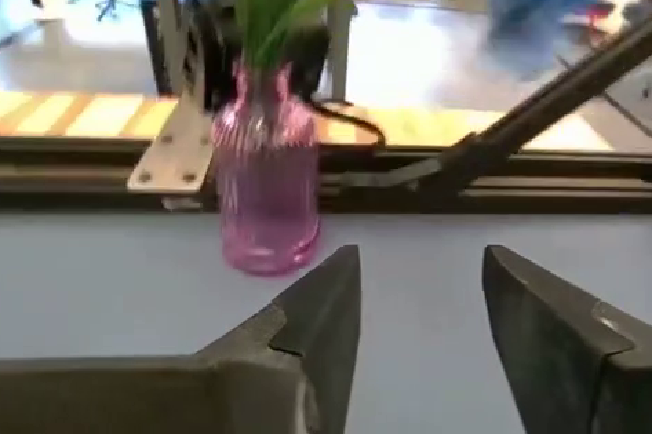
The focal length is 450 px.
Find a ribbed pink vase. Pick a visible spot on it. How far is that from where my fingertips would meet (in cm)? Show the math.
Where the fingertips would meet: at (422, 268), depth ≈ 11.0 cm
Ribbed pink vase: at (263, 124), depth ≈ 24.9 cm
Forward = object depth - fingertip depth = 24.9 - 11.0 = 13.9 cm
Right of the fingertips ≈ -7.5 cm
Down from the fingertips ≈ -5.6 cm
Straight-line distance = √(forward² + right² + down²) = √(13.9² + (-7.5)² + (-5.6)²) = 16.8 cm
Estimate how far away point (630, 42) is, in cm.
29.0
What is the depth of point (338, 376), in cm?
8.0
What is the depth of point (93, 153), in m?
0.347
